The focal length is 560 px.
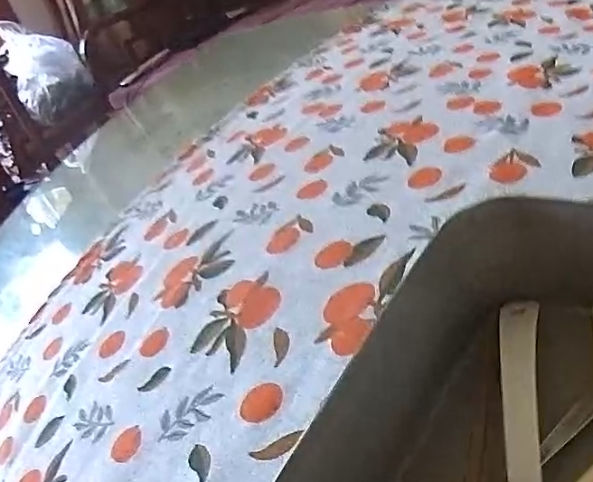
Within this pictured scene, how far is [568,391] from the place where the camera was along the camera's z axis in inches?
6.85

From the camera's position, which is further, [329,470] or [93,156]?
[93,156]

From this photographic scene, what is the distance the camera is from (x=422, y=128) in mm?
371

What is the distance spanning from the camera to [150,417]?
267 mm

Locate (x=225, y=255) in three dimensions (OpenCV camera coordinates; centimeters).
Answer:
(-4.4, 0.8, 34.9)

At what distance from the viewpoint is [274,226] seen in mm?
349

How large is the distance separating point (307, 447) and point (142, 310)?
226 millimetres

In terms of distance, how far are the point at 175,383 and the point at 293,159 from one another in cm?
19.8

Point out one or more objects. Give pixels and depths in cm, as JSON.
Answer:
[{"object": "metal tray", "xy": [367, 398], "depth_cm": 16.3}]

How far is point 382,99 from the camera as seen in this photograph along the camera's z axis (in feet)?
1.435

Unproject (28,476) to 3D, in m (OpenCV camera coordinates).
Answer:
(-0.167, 0.121, 0.283)

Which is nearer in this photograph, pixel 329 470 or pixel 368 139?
pixel 329 470

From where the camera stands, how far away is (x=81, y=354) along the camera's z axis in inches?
13.61

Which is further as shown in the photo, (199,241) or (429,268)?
(199,241)

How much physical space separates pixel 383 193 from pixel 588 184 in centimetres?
11.7

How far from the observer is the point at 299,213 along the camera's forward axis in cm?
34.7

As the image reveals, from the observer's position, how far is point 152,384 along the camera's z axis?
28.6 cm

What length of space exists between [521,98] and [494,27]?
0.179 metres
